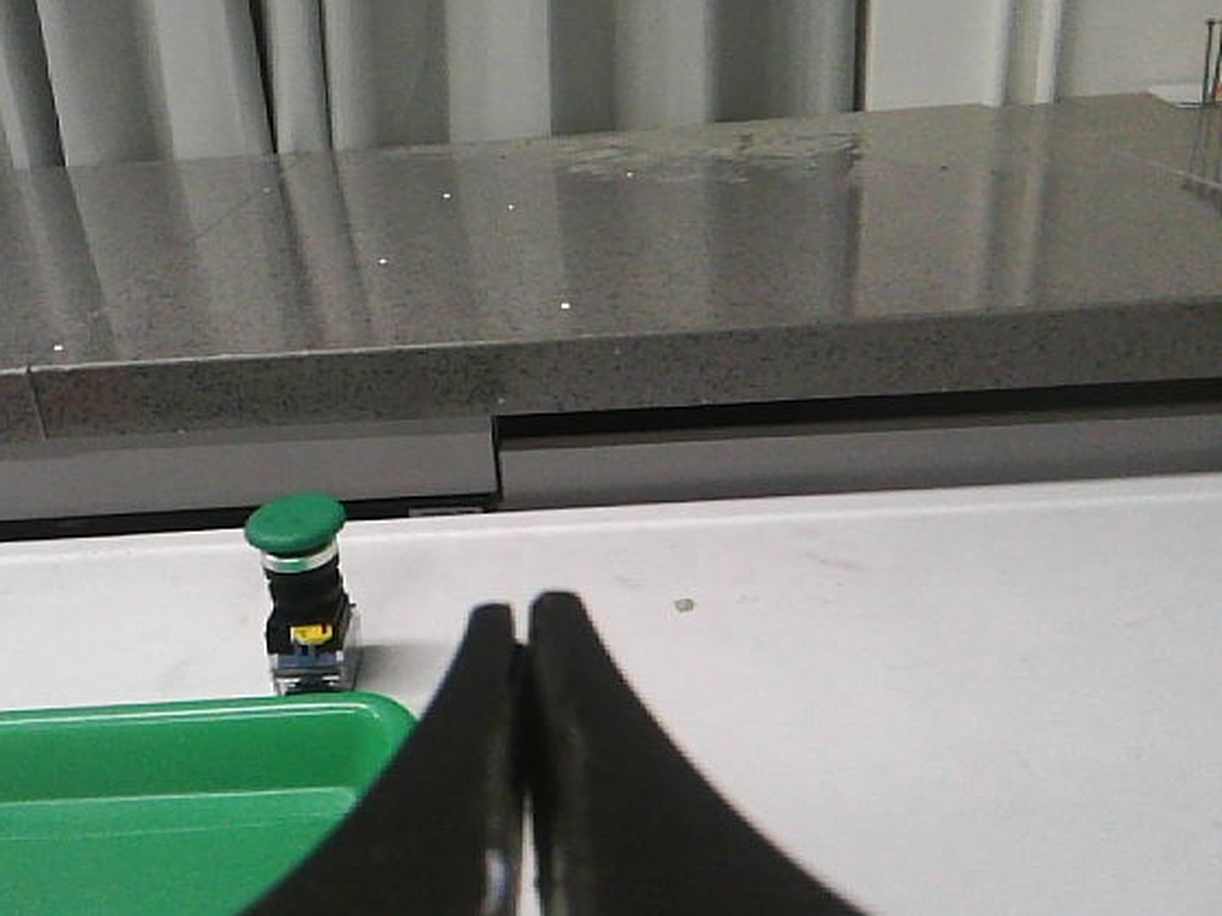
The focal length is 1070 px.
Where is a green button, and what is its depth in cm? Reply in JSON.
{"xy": [291, 525], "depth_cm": 41.2}
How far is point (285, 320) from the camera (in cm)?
58.1
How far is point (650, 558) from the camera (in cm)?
51.2
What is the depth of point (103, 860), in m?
0.364
